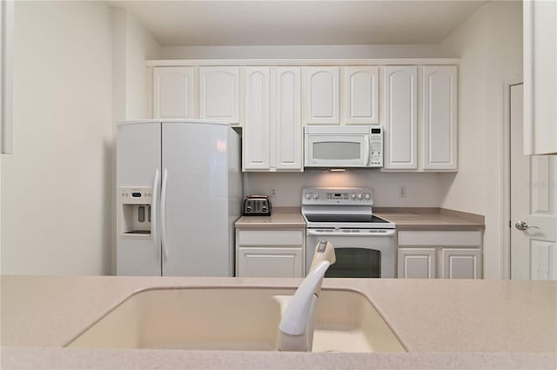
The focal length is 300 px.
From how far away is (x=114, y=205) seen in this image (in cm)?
254

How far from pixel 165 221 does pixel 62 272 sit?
71cm

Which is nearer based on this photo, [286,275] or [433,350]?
[433,350]

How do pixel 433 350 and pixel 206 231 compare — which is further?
pixel 206 231

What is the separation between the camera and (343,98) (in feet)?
9.36

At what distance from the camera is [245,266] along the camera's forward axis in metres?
2.50

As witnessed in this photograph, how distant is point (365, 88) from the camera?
9.29 feet

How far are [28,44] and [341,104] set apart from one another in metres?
2.33

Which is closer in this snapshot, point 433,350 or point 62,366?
point 62,366

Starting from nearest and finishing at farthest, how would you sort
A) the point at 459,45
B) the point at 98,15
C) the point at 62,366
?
the point at 62,366
the point at 98,15
the point at 459,45

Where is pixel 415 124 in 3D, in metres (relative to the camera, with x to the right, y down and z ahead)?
(1.29, -0.57, 2.82)

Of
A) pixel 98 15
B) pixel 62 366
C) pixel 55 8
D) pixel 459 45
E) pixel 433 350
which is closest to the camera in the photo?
pixel 62 366

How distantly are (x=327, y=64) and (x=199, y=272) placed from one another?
2183 mm

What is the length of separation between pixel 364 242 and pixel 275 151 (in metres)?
1.15

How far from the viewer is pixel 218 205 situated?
2.33 metres

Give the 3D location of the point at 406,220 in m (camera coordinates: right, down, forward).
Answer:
(1.15, 0.32, 2.67)

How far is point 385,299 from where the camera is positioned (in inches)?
33.8

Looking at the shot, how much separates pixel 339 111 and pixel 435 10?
3.71 feet

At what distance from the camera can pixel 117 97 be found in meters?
2.53

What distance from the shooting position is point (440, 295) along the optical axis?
88 cm

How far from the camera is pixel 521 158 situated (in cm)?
224

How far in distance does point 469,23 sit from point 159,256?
3.27 metres

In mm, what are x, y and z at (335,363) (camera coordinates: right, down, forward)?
(89, 277, 465)
